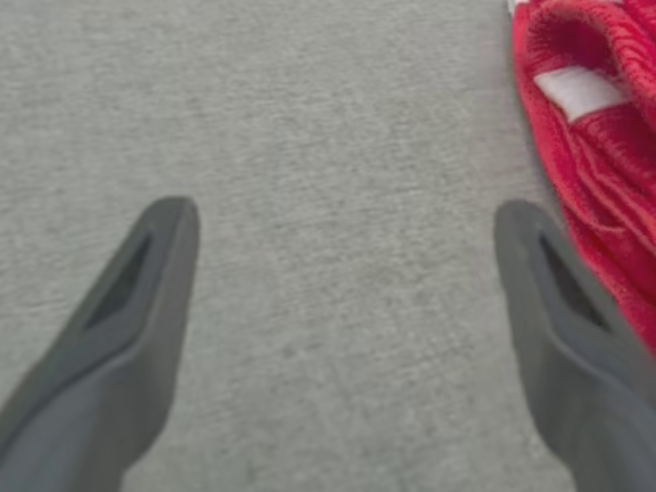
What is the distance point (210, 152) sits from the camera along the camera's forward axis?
175 millimetres

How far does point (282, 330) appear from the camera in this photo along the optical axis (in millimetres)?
145

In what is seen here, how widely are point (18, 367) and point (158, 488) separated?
33 mm

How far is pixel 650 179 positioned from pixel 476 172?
0.038 metres

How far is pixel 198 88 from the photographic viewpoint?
7.50 inches

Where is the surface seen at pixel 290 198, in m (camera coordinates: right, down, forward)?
(-0.008, -0.010, 0.167)

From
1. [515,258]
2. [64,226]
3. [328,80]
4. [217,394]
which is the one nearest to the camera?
[515,258]

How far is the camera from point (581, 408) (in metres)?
0.076

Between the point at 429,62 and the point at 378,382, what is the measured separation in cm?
10.0

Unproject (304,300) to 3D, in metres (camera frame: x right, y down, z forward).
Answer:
(-0.004, 0.010, 0.150)

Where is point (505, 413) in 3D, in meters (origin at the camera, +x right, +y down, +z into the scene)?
(0.031, 0.029, 0.137)

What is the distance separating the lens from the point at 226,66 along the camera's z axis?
0.198 m

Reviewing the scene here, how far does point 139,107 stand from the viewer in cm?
18.4

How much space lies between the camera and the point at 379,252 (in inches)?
6.23

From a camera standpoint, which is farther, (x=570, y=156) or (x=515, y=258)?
(x=570, y=156)

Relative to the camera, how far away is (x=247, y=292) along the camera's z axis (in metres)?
0.150

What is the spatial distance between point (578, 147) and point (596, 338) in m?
0.101

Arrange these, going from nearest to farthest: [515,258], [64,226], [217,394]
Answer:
[515,258]
[217,394]
[64,226]

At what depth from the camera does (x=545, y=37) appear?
184 millimetres

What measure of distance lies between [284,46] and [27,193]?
78mm

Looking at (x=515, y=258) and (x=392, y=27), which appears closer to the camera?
(x=515, y=258)

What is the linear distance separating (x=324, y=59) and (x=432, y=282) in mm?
78
